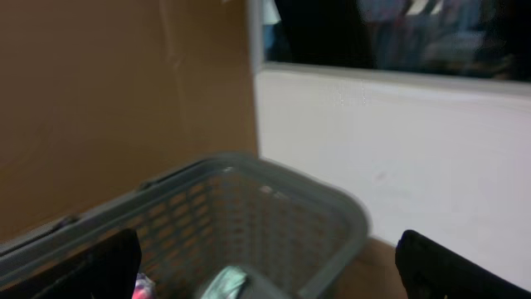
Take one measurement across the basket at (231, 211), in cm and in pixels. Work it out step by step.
Real span ≈ 38.3 cm
Opposite edges: (49, 225), (367, 226)
Apparent span = √((367 - 49)² + (226 - 225)²) = 318 px
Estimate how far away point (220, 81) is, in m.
0.657
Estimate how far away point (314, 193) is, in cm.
37.7
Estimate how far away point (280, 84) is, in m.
0.681
